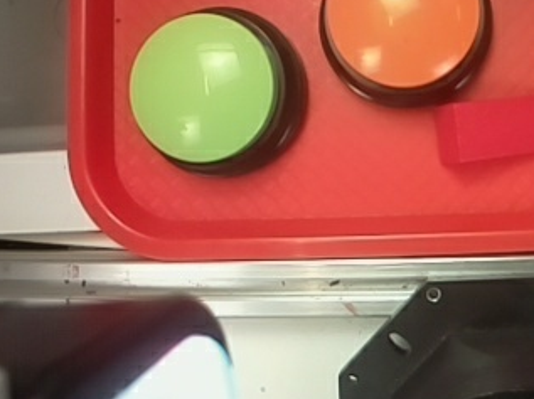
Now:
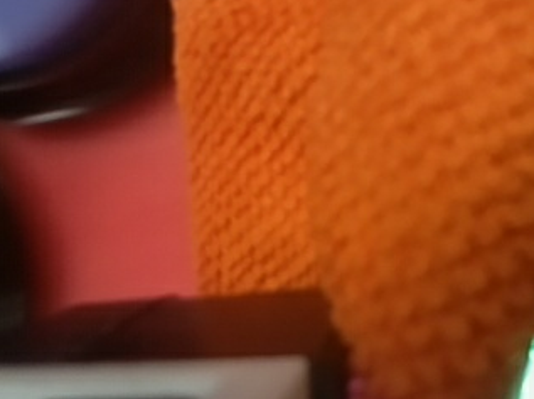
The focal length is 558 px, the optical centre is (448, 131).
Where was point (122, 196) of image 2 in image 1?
out of view
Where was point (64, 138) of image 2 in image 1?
out of view
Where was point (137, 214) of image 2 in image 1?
out of view
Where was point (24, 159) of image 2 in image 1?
out of view
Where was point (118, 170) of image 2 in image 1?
out of view
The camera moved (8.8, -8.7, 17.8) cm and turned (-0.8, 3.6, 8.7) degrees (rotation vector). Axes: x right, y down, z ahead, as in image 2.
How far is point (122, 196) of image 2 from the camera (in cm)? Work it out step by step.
Match in image 1: out of view, so can't triangulate
Depth ≈ 11.9 cm
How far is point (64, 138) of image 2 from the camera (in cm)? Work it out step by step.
Match in image 1: out of view, so can't triangulate
Depth ≈ 11.8 cm
